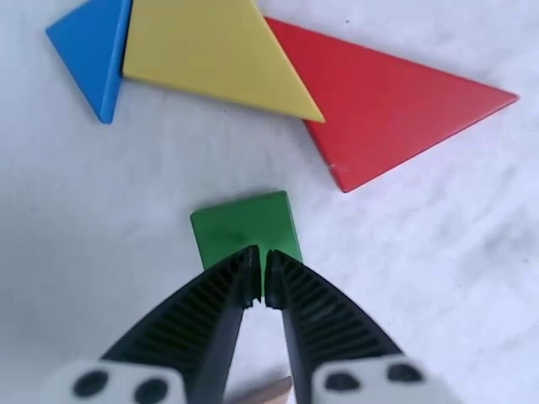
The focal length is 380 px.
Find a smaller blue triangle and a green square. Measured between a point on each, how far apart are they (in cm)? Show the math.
Smaller blue triangle: at (85, 43), depth ≈ 12.2 cm
Green square: at (245, 222), depth ≈ 13.5 cm
Gap in the image plane ≈ 7.7 cm
Depth gap = 13.5 − 12.2 = 1.3 cm
Distance = √(gap in the image plane² + depth gap²) = √(7.7² + 1.3²) = 7.8 cm
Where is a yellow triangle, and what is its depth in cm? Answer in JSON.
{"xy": [211, 55], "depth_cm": 12.2}
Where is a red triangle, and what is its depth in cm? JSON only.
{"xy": [387, 104], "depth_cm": 12.8}
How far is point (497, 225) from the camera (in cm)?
14.4
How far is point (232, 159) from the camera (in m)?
0.136
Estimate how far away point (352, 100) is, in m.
0.128
